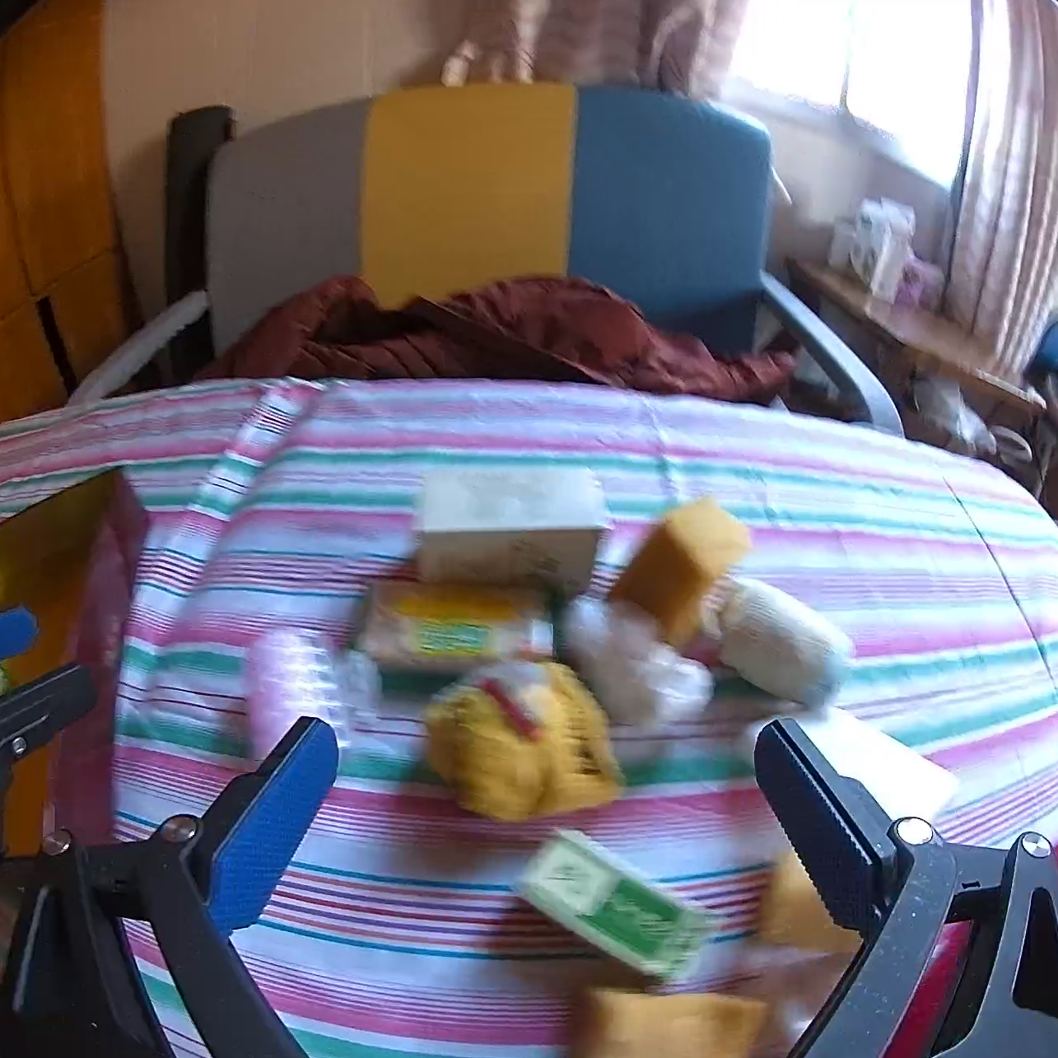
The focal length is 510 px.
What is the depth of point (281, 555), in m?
0.287
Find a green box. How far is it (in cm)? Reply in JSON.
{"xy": [614, 901], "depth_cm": 15.3}
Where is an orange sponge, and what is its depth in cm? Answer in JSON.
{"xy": [678, 556], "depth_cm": 21.7}
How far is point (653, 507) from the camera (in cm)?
33.6
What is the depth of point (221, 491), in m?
0.331
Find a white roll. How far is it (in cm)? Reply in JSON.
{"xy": [781, 645], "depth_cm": 22.4}
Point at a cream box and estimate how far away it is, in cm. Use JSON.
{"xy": [507, 523], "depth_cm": 24.6}
